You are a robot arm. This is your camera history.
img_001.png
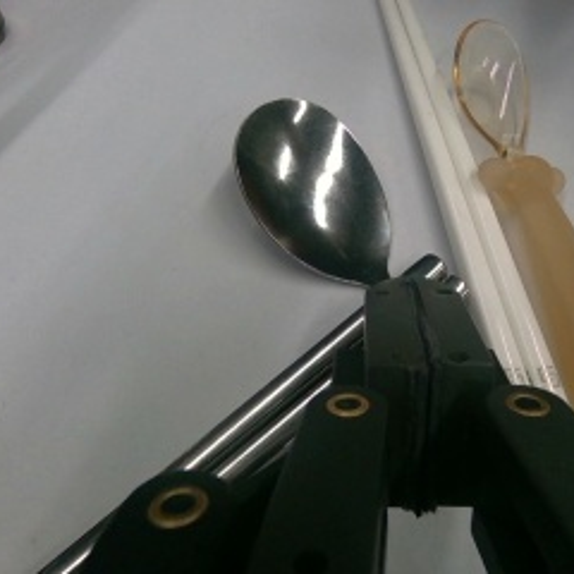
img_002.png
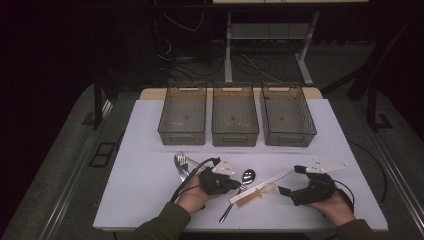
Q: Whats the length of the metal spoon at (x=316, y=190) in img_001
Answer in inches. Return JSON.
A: {"estimate_in": 2.0}
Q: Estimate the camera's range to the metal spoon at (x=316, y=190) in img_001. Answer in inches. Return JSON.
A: {"estimate_in": 5.2}
